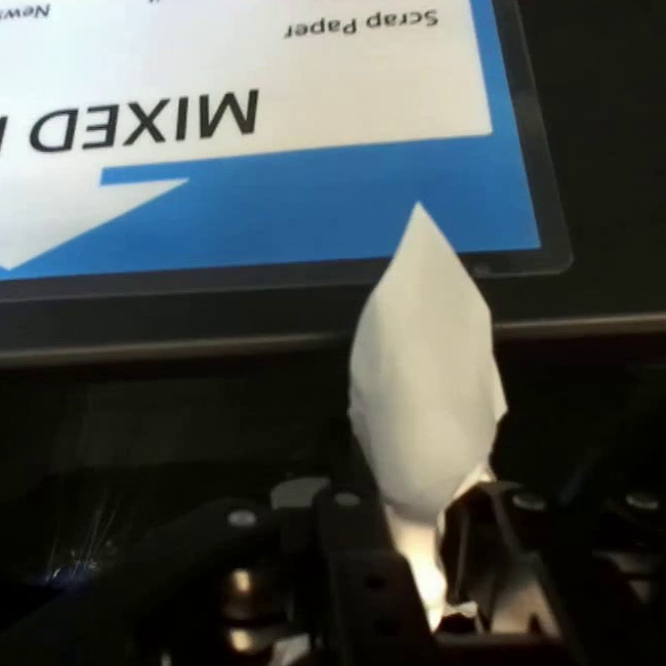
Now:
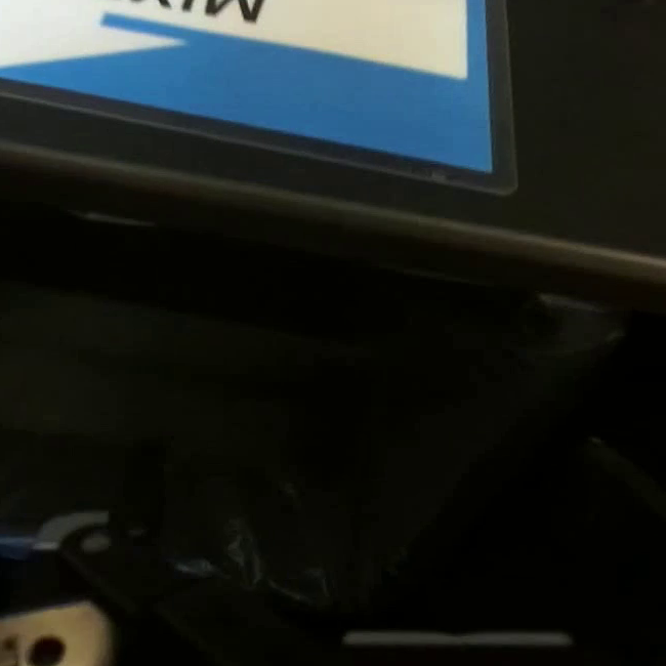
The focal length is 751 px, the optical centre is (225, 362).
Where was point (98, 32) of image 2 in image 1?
[100, 194]
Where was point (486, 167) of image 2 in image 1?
[533, 243]
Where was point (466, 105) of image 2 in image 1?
[498, 166]
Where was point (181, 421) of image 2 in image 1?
[288, 427]
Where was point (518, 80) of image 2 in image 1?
[553, 114]
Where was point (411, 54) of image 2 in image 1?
[426, 119]
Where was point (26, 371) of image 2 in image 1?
[129, 412]
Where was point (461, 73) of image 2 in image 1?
[485, 126]
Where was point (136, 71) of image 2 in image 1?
[146, 230]
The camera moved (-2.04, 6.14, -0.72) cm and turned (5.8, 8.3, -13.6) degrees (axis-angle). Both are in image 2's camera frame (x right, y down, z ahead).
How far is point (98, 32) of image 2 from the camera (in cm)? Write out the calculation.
In image 1: (100, 194)
Lens distortion: small
With the camera's turn undone = (100, 194) rotated by (-5.8, -8.3, 13.6) degrees = (24, 230)
Shift in y = 230 − 32 = 198 px
Pixels from centre = 230 − 362 = -132 px
Depth = (focal length × move down − pixels from centre × move ahead) / shift = (751 × 6.14 − (-132) × (-0.72)) / 198 = (4611.14 − 95.04) / 198 = 4516.1 / 198 = 22.8 cm
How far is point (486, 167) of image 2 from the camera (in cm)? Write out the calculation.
In image 1: (533, 243)
Lens distortion: small
With the camera's turn undone = (533, 243) rotated by (-5.8, -8.3, 13.6) degrees = (421, 382)
Shift in y = 382 − 167 = 215 px
Pixels from centre = 382 − 362 = 20 px
Depth = (focal length × move down − pixels from centre × move ahead) / shift = (751 × 6.14 − 20 × (-0.72)) / 215 = (4611.14 − (-14.4)) / 215 = 4625.54 / 215 = 21.5 cm
